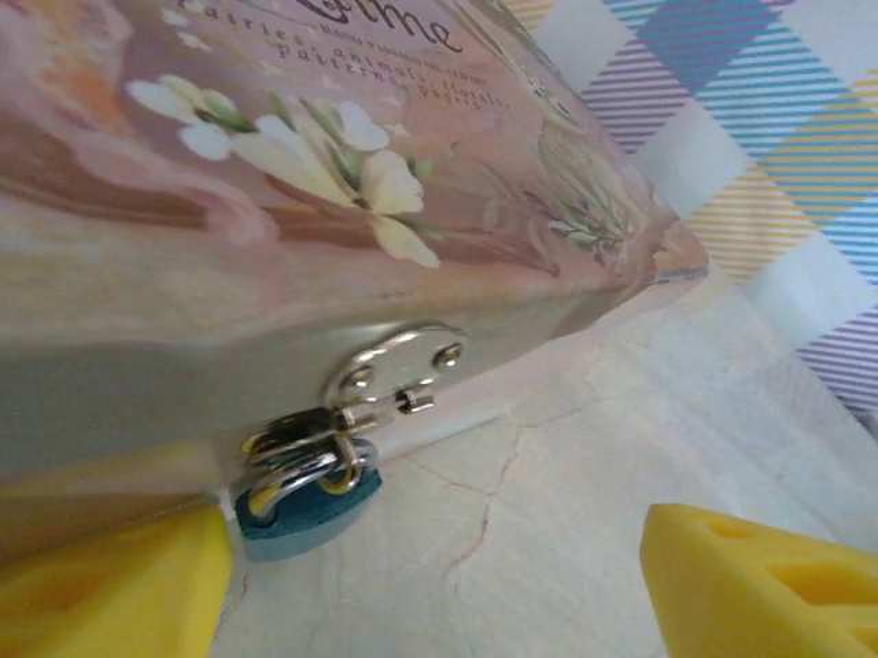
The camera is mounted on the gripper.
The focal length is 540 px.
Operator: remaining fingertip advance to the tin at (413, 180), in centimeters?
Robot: 1.4 cm.
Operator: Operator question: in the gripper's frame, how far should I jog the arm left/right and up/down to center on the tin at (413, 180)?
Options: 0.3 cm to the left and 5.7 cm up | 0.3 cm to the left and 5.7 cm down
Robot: 0.3 cm to the left and 5.7 cm up
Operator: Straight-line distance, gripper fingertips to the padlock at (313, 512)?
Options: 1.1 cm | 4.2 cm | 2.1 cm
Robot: 2.1 cm
